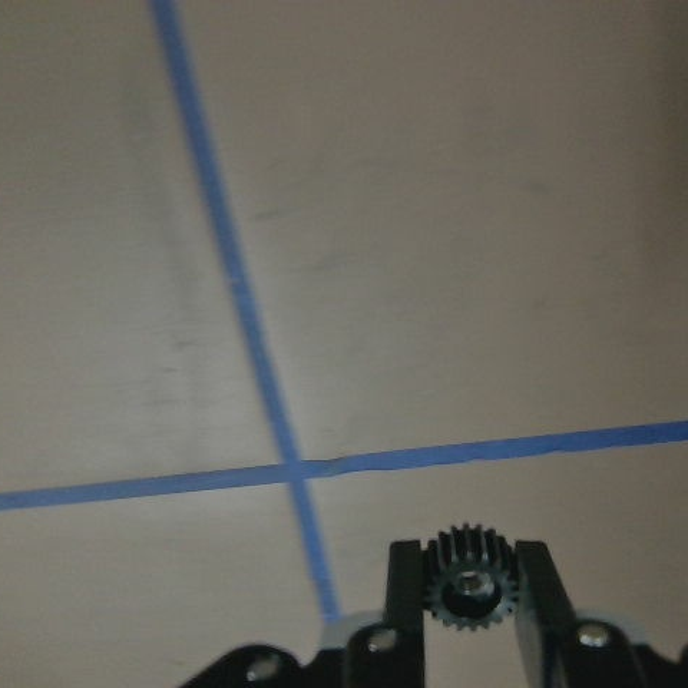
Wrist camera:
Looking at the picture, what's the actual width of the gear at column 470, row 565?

1.9 cm

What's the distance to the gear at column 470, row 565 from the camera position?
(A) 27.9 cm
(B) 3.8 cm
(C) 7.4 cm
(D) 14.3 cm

(D) 14.3 cm

